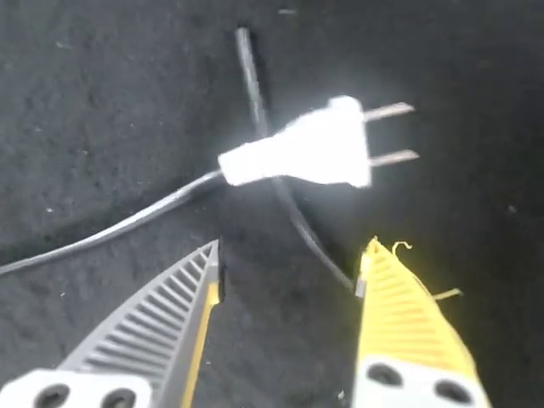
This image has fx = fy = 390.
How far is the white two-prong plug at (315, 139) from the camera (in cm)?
12.5
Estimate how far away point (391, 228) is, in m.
0.130
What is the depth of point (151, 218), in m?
0.132
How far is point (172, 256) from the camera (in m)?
0.134
